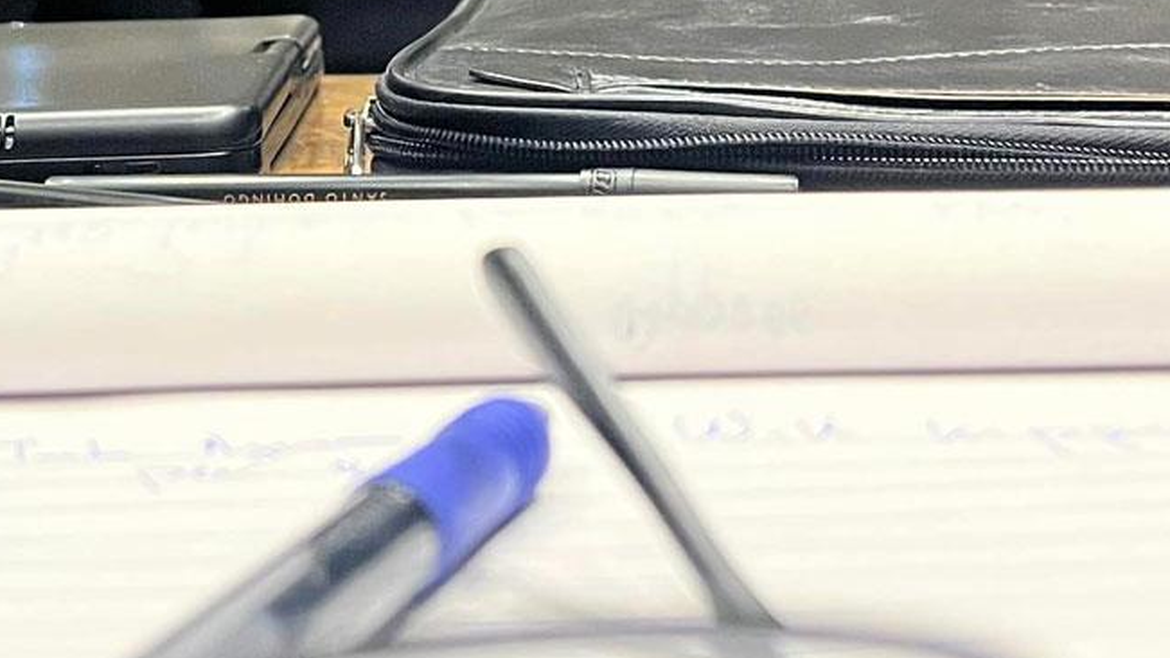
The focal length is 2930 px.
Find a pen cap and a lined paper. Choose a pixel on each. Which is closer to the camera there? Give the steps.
Pen cap: pixel (473, 473), depth ~ 32.0 cm
Lined paper: pixel (390, 290), depth ~ 36.5 cm
Compare the depths: 32.0 < 36.5
Closer: pen cap
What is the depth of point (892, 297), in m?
0.365
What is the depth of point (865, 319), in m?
0.364
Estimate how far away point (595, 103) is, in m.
0.463
